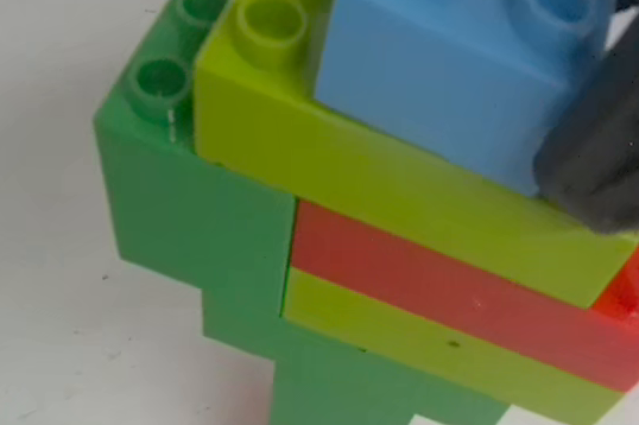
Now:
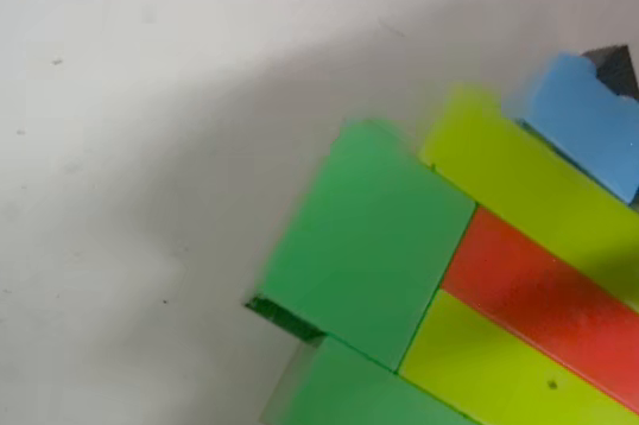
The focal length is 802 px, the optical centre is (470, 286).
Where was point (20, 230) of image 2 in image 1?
[78, 406]
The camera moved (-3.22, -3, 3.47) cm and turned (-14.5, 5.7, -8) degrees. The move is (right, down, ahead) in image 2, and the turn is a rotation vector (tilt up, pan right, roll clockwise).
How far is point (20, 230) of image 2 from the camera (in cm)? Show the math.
Same point in image 1: (78, 406)
Lens distortion: small, but non-square pixels can throw off triangulation
Depth ≈ 17.9 cm
